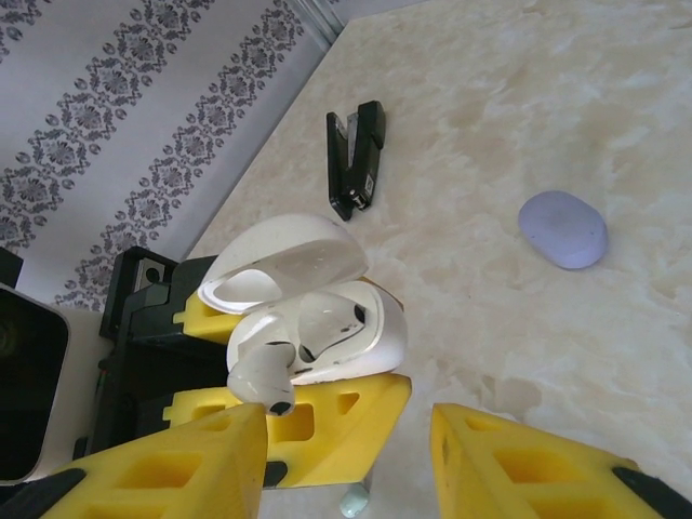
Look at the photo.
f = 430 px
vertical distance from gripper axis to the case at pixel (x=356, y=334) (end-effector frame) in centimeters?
Up: 1.5 centimetres

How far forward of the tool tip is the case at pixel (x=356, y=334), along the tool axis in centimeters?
About 1.3 centimetres

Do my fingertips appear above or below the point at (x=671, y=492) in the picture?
Above

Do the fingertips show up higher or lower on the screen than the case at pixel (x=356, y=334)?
Lower

